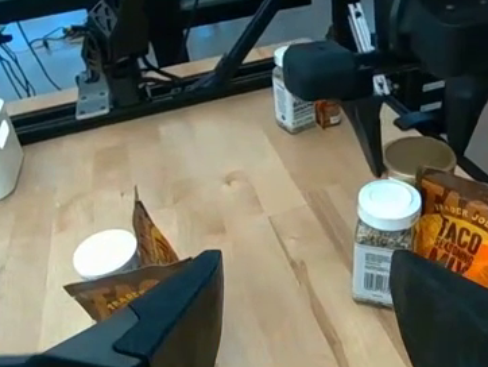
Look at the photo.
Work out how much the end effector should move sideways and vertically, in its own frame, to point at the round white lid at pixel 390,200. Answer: The in-plane displacement from the gripper axis to the round white lid at pixel 390,200 amounts to 3.1 inches right and 2.0 inches down.
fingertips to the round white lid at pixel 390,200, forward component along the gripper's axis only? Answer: The gripper's remaining advance to be level with the round white lid at pixel 390,200 is 7.8 inches.
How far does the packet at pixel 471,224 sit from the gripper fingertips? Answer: The distance separating the packet at pixel 471,224 from the fingertips is 9.4 inches.
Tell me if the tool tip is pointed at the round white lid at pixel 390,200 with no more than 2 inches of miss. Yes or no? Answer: No
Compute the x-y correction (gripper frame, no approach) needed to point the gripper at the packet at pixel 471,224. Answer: Aligning the claw with the packet at pixel 471,224 in gripper coordinates takes 5.3 inches right and 2.6 inches down.
